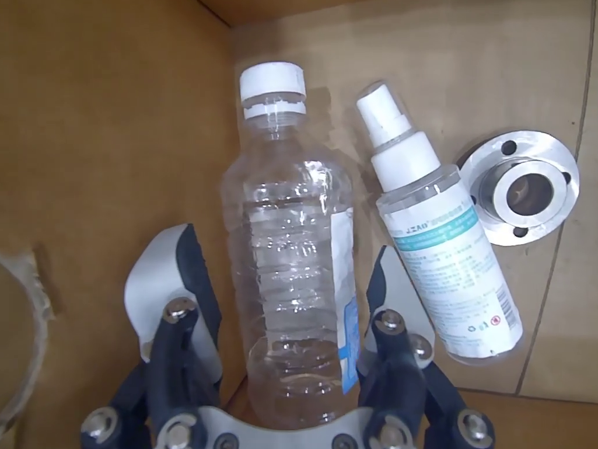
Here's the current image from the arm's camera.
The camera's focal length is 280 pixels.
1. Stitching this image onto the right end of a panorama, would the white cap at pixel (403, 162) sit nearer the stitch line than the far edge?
no
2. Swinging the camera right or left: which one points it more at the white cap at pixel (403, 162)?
right
